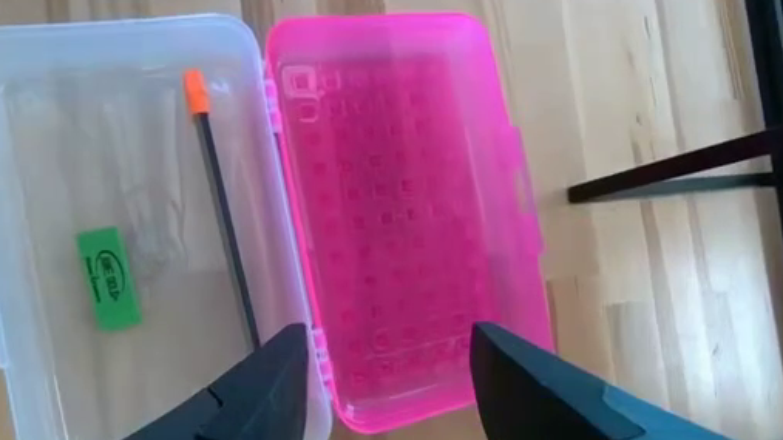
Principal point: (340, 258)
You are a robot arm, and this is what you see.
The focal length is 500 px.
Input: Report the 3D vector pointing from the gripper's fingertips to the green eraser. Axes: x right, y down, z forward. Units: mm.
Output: -131, -27, 135
